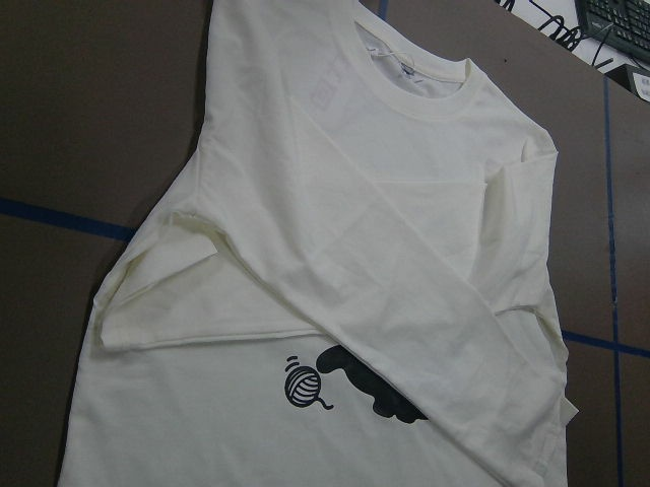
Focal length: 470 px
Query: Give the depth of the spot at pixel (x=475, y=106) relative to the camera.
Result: 539 millimeters.
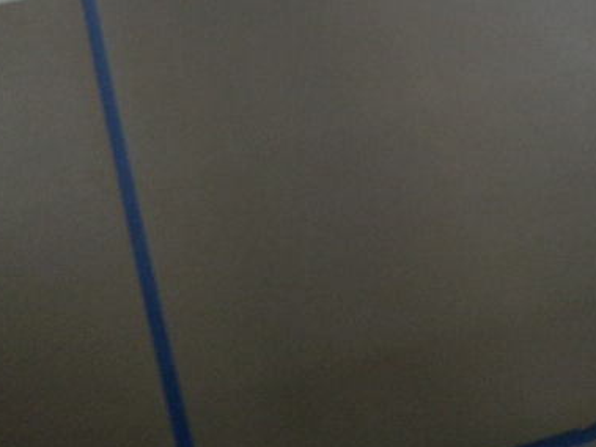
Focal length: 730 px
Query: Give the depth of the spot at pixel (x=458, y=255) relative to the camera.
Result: 468 millimeters.
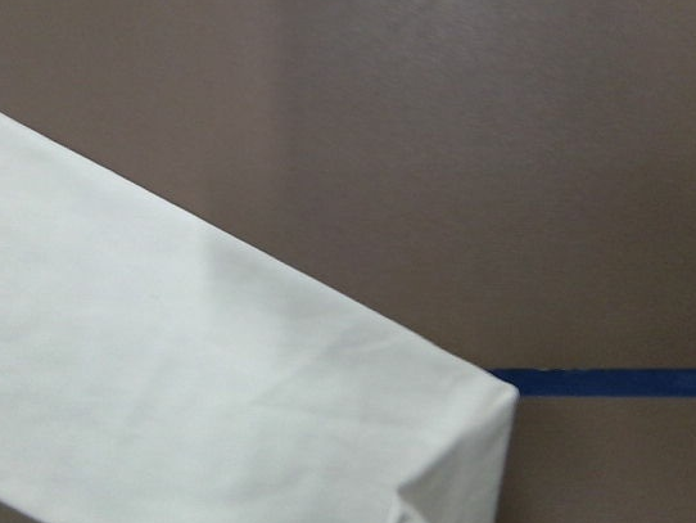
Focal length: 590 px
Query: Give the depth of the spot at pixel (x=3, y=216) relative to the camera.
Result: 245 millimeters.
